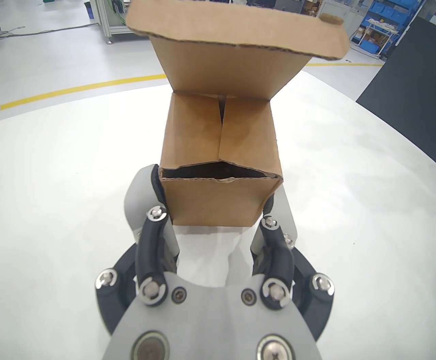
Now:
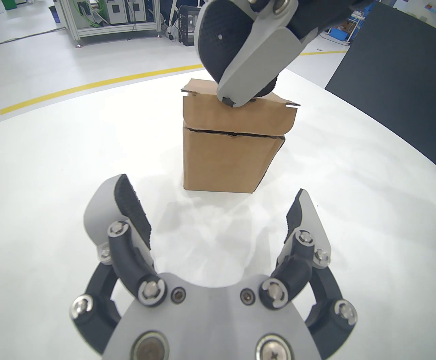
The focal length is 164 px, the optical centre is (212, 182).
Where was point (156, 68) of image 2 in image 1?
hidden
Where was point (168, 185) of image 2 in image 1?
hidden
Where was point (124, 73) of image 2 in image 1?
[151, 72]
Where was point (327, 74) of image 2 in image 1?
[358, 88]
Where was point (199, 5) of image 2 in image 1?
hidden
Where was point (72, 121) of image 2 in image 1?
[96, 119]
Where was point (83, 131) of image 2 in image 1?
[106, 130]
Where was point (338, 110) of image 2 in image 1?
[377, 129]
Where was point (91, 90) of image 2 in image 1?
[117, 86]
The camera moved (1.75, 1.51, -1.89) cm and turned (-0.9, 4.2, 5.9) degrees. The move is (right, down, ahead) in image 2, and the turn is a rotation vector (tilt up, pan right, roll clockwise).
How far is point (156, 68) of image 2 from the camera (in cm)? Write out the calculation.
Same point in image 1: hidden, so can't triangulate
Depth by eye ≈ 173.8 cm
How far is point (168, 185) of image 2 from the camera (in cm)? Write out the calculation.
Same point in image 1: hidden, so can't triangulate
Depth by eye ≈ 18.5 cm
